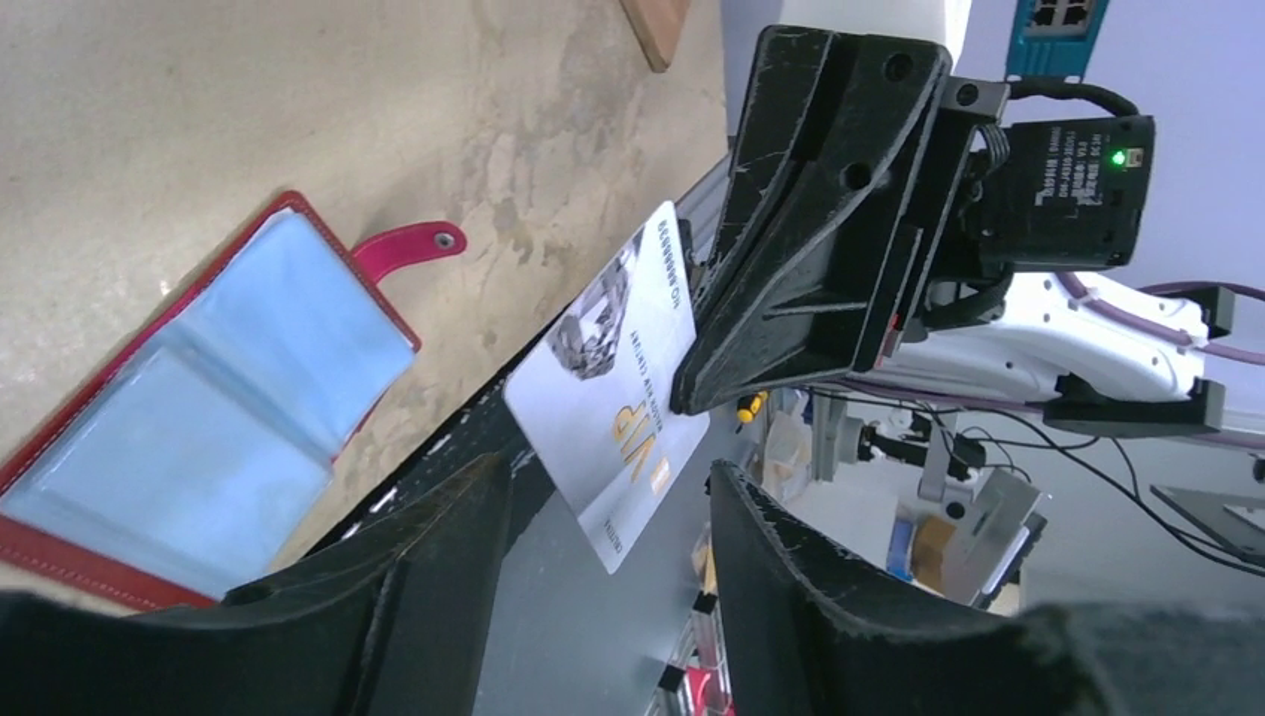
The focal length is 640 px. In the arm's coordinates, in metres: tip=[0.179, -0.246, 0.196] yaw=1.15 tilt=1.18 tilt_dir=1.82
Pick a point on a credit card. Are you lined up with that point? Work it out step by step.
Credit card: at (619, 396)
Where the gripper would land if lowered vertically: (608, 468)
Error right in the picture ≈ -0.004 m
Error up in the picture ≈ 0.019 m
Picture right, in the arm's axes = (cos(yaw), sin(yaw)) = (cos(1.15), sin(1.15)) = (0.408, 0.913)
Picture up, in the arm's axes = (-sin(yaw), cos(yaw)) = (-0.913, 0.408)
Move = error right × picture right + error up × picture up = -0.004 × (0.408, 0.913) + 0.019 × (-0.913, 0.408) = (-0.019, 0.004) m
New position = tip + move = (0.179, -0.246) + (-0.019, 0.004) = (0.160, -0.242) m
Length of the move = √((-0.019)² + 0.004²) = 0.019 m
Lined up (within 0.02 m)? 0.019 < 0.02, so yes
